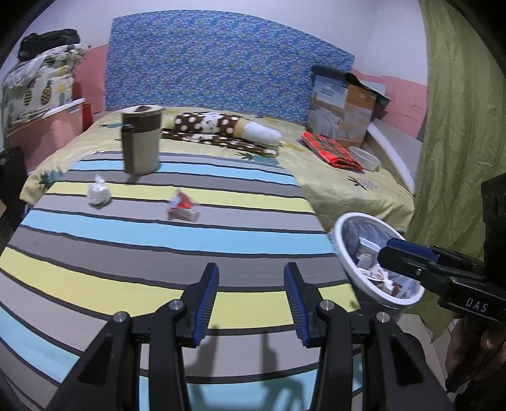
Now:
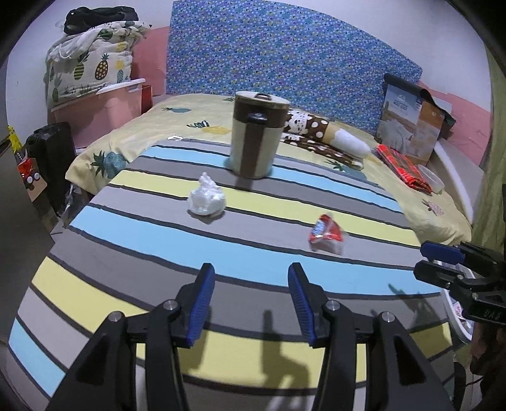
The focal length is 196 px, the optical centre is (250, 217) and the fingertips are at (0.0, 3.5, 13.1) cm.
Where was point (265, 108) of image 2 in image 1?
[138, 118]
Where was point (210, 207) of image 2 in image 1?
[98, 197]
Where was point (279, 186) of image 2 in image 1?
[161, 177]
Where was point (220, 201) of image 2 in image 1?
[105, 192]
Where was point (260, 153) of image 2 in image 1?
[134, 153]
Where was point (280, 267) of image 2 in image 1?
[139, 232]
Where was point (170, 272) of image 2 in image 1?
[71, 241]
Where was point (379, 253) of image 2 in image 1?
[244, 218]
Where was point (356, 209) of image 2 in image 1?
[233, 186]
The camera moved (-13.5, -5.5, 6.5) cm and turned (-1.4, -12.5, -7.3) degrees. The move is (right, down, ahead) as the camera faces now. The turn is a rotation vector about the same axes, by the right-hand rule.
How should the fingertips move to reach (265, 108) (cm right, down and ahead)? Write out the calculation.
Match in image 1: (138, 118)
Lens distortion: too large to triangulate
Depth by eye ≈ 23.8 cm
Right of the camera ≈ 2.0 cm
Down from the camera ≈ -15.0 cm
From the fingertips = (right, down, depth) - fingertips = (2.0, -15.0, 23.8) - (0.0, 3.5, 13.1) = (2.0, -18.5, 10.7) cm
Would the fingertips close on that exact spot? no
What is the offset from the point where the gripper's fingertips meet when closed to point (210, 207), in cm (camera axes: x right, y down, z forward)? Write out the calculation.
Match in image 1: (98, 197)
Lens distortion: too large to triangulate
Depth by eye ≈ 22.3 cm
Right of the camera = (x - centre x) * depth / focal length = (210 - 250) * 22.3 / 196 = -4.6 cm
Down from the camera = (y - centre y) * depth / focal length = (207 - 217) * 22.3 / 196 = -1.1 cm
From the fingertips = (right, down, depth) - fingertips = (-4.6, -1.1, 22.3) - (0.0, 3.5, 13.1) = (-4.6, -4.6, 9.2) cm
Would the fingertips close on that exact spot? no
